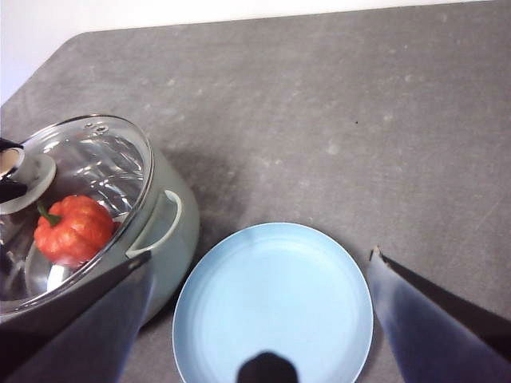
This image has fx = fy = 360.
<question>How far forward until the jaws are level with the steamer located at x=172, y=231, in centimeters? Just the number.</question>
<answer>16.7</answer>
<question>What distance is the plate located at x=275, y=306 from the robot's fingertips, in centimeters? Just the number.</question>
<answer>26.1</answer>
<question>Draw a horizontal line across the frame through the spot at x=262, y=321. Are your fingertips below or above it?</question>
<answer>above</answer>
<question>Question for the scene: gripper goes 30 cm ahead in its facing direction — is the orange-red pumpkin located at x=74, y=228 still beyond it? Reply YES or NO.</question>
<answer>NO</answer>
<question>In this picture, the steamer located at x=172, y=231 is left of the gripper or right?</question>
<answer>left</answer>
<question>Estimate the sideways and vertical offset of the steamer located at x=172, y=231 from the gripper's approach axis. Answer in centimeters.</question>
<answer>left 7.8, down 7.6</answer>
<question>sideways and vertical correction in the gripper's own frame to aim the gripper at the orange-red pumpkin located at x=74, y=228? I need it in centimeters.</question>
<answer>left 19.5, down 10.2</answer>
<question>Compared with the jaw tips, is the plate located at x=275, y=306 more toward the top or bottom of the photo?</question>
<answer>bottom</answer>
